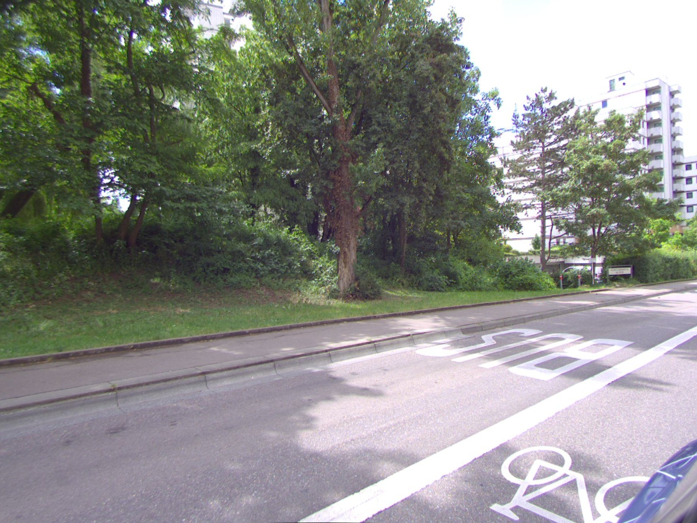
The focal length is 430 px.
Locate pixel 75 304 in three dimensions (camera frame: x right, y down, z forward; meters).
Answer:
(-6.37, 0.97, 9.74)

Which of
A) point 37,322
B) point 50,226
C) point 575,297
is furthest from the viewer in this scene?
point 575,297

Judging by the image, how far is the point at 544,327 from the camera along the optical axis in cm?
978

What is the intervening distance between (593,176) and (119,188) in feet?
78.8

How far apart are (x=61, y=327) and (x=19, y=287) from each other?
2.83 m

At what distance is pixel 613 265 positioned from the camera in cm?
2760

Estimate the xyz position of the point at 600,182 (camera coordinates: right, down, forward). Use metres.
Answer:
(14.98, -4.55, 26.72)

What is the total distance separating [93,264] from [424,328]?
30.4 feet

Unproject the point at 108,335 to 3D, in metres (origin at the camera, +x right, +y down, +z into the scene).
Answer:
(-3.91, 1.16, 6.85)

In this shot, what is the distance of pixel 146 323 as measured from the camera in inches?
318

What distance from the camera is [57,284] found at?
409 inches

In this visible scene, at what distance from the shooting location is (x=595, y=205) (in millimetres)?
23804

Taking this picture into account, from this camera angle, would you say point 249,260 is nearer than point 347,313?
No

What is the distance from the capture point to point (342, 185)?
13.3m

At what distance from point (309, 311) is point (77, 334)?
4812 millimetres

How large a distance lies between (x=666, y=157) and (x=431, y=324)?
8933 cm

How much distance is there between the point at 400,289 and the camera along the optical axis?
17412mm

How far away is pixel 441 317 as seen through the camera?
1006 centimetres

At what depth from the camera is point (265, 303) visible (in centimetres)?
1200

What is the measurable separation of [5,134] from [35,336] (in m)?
6.41

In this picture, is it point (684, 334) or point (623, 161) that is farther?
point (623, 161)

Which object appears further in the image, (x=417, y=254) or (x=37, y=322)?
(x=417, y=254)

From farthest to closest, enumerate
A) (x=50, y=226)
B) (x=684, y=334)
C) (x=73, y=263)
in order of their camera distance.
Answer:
(x=50, y=226)
(x=73, y=263)
(x=684, y=334)
